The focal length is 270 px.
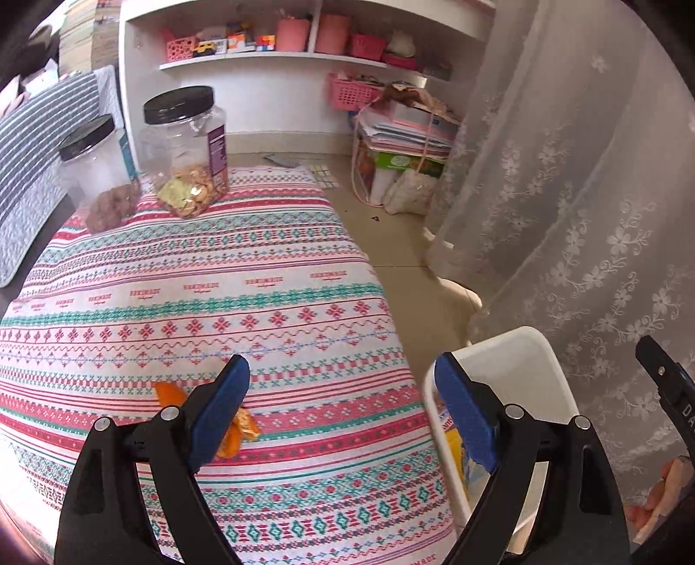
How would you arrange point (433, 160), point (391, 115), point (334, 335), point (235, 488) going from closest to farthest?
point (235, 488) < point (334, 335) < point (391, 115) < point (433, 160)

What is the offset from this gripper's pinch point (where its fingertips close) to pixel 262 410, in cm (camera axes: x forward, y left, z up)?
(7.1, 6.7, -6.9)

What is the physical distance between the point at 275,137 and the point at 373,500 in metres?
1.157

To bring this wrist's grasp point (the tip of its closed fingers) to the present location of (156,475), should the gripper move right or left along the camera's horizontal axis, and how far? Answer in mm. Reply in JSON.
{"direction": "left", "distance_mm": 46}

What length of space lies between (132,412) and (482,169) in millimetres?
665

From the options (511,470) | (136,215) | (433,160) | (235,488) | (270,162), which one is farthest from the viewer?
(270,162)

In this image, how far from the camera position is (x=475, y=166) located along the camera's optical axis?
476mm

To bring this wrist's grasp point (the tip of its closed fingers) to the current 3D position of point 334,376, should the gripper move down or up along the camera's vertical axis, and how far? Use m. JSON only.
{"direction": "down", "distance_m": 0.045}

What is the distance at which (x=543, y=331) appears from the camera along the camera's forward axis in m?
0.374

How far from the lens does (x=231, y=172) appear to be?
388 millimetres

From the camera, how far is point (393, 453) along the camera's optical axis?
0.194m

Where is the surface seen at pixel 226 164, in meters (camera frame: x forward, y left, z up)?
(0.325, 0.165, 0.174)

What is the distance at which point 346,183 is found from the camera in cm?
92.5

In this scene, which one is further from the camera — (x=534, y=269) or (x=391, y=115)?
(x=391, y=115)

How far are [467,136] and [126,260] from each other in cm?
72.8

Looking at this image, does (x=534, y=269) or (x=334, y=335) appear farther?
(x=534, y=269)

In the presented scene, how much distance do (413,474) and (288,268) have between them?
24.6 cm

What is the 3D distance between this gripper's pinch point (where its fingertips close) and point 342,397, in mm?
109

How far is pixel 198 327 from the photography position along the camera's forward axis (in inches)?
9.22

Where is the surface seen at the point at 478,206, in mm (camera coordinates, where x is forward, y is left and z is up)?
(500, -290, 172)

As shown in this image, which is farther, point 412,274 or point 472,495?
point 412,274

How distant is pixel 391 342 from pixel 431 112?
66.9cm

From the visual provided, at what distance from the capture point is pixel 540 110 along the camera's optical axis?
11.90 inches

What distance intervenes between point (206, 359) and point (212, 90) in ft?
1.011

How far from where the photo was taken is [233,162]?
0.920 metres

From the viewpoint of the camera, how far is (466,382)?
87 mm

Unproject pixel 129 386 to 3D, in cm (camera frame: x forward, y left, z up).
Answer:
(18.1, 20.2, -9.4)
